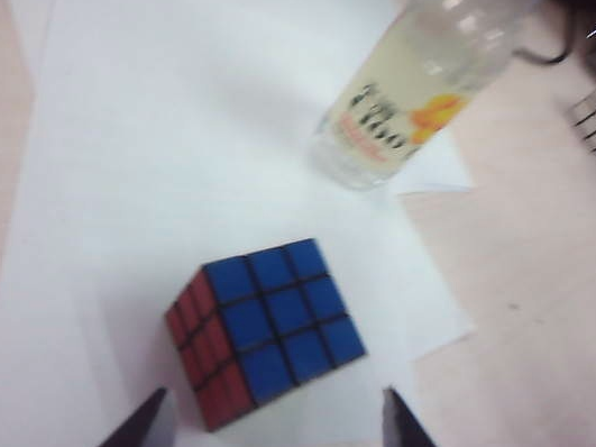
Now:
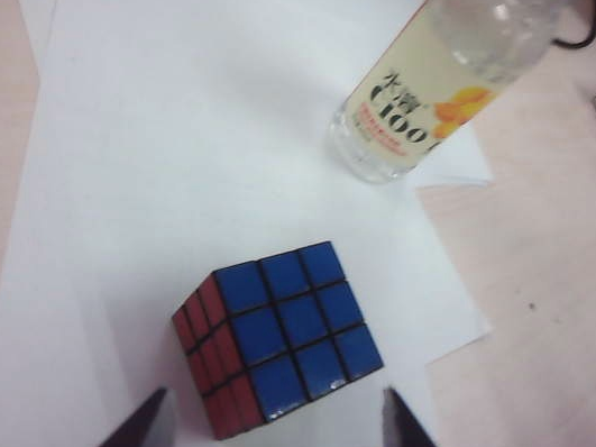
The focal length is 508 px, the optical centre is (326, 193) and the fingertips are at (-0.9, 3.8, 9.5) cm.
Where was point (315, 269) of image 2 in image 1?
[300, 263]
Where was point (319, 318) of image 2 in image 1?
[304, 309]
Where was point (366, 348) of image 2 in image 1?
[349, 337]
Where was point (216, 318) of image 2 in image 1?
[206, 309]
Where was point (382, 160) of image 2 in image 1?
[364, 167]
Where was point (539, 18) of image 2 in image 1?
[504, 28]
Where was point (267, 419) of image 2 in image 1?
[257, 403]
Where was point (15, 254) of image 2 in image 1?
[13, 255]
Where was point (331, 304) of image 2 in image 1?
[316, 296]
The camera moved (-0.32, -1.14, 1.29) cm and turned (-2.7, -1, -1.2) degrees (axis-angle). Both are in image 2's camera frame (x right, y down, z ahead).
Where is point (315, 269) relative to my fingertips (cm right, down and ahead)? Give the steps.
Same point in image 1: (300, 263)
Lens distortion: small
Without the rotation = (300, 263) rotated by (2.7, 1, 1.2) degrees = (308, 238)
Parallax in y = 238 - 269 = -31 px
Pixels from centre = 238 - 193 = 45 px
Depth = (focal length × move down - pixels from centre × move ahead) / parallax = (508 × (-1.14) - 45 × 1.29) / (-31) = (-579.12 - 58.05) / (-31) = -637.17 / (-31) = 20.6 cm
Right of the camera = (x - centre x) × depth / focal length = (315 - 326) × 20.6 / 508 = -0.4 cm
Down from the camera = (y - centre y) × depth / focal length = (269 - 193) × 20.6 / 508 = 3.1 cm
From the fingertips = (right, down, depth) - fingertips = (-0.4, 3.1, 20.6) - (-0.9, 3.8, 9.5) = (0.5, -0.7, 11.1) cm
Between the fingers? no
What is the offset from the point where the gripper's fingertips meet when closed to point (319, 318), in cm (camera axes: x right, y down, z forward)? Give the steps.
Same point in image 1: (304, 309)
Lens distortion: small
Without the rotation = (304, 309) rotated by (2.7, 1, 1.2) degrees = (311, 284)
Parallax in y = 284 - 318 = -34 px
Pixels from centre = 284 - 193 = 91 px
Depth = (focal length × move down - pixels from centre × move ahead) / parallax = (508 × (-1.14) - 91 × 1.29) / (-34) = (-579.12 - 117.39) / (-34) = -696.51 / (-34) = 20.5 cm
Right of the camera = (x - centre x) × depth / focal length = (319 - 326) × 20.5 / 508 = -0.3 cm
Down from the camera = (y - centre y) × depth / focal length = (318 - 193) × 20.5 / 508 = 5.0 cm
From the fingertips = (right, down, depth) - fingertips = (-0.3, 5.0, 20.5) - (-0.9, 3.8, 9.5) = (0.6, 1.2, 11.0) cm
Between the fingers? no
